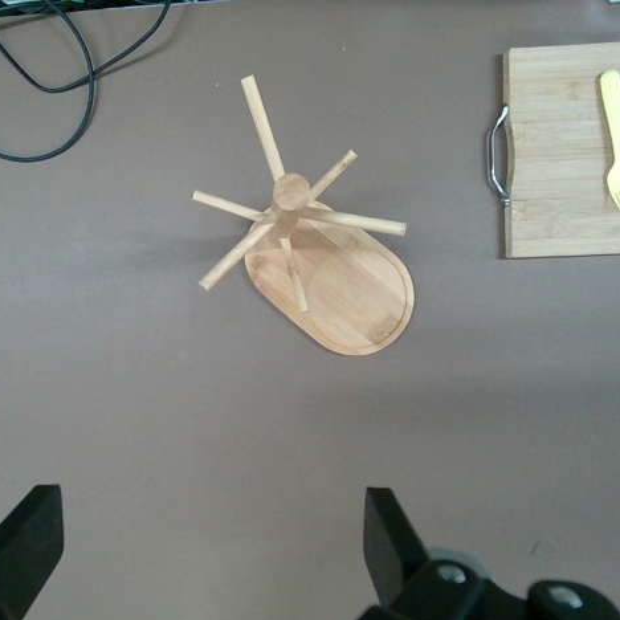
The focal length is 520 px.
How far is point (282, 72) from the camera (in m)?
0.613
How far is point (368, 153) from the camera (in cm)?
61.4
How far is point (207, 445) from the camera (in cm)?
64.1
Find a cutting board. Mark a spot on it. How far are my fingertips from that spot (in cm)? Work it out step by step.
Where the fingertips would meet: at (213, 517), depth: about 16.4 cm
Cutting board: at (563, 212), depth: about 59.3 cm
Forward = object depth - fingertip depth = 59.3 - 16.4 = 42.9 cm
Right of the fingertips: about 38.1 cm
Down from the fingertips: about -19.2 cm
Distance = sqrt(forward^2 + right^2 + down^2) = sqrt(42.9^2 + 38.1^2 + (-19.2)^2) = 60.5 cm
